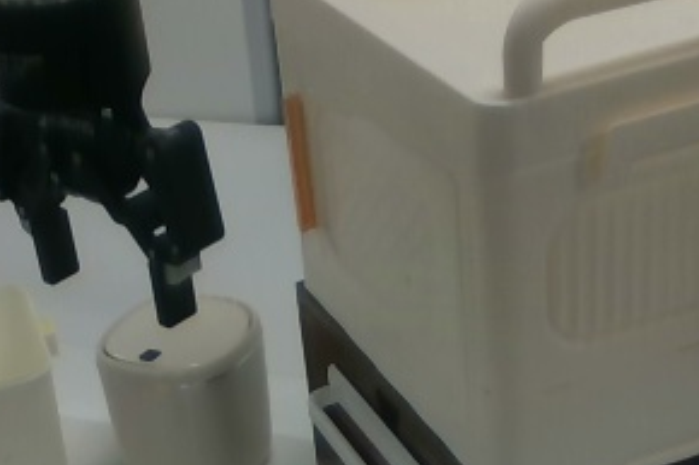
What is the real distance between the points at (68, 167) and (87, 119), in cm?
3.6
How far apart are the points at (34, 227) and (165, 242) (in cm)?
10.0
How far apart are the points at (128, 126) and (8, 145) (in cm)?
9.8
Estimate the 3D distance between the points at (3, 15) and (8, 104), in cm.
4.1
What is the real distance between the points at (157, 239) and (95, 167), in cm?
4.5
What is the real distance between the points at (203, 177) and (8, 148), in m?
0.131
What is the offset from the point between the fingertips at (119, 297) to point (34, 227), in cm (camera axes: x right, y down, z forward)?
-4.4, -3.7, 0.3
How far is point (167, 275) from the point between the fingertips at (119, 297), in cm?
5.8
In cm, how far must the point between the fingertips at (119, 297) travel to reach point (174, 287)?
5.9
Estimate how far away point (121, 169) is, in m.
0.687
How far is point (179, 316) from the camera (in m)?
0.717
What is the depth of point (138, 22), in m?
0.670
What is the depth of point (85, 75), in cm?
65.7
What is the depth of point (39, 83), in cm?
65.8
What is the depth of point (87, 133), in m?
0.689
